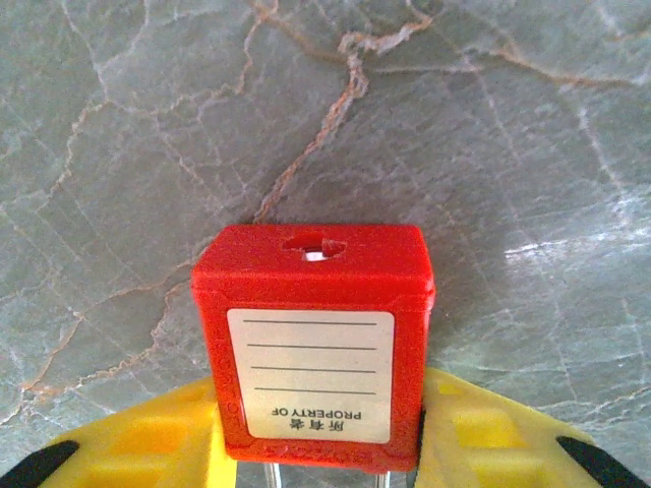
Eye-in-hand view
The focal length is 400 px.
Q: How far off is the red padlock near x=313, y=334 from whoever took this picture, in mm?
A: 66 mm.
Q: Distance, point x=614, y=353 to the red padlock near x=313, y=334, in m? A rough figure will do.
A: 0.07 m.
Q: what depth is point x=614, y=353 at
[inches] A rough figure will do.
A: 3 in.
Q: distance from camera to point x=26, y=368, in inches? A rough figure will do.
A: 4 in.
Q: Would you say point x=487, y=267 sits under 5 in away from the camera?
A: Yes.
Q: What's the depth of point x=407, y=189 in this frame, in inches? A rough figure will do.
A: 3 in.
